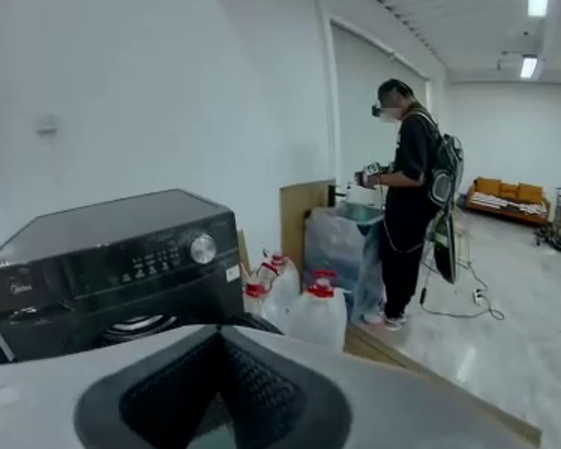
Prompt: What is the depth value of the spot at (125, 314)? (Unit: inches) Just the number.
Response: 15.0

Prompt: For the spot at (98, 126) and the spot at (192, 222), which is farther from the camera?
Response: spot at (98, 126)

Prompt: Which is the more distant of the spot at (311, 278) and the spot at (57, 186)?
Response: spot at (311, 278)

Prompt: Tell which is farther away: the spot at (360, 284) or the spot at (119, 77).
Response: spot at (360, 284)

